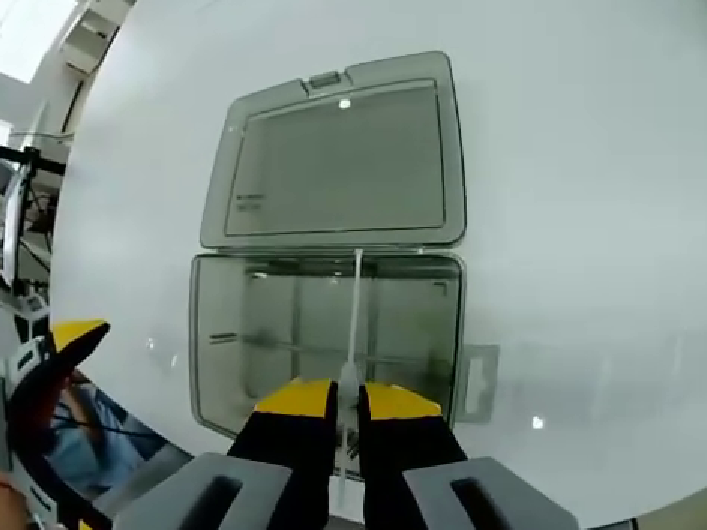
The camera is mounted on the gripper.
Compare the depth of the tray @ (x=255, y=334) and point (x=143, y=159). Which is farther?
Point (x=143, y=159)

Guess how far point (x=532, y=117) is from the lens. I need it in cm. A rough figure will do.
16 cm

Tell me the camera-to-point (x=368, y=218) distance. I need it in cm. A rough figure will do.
16 cm

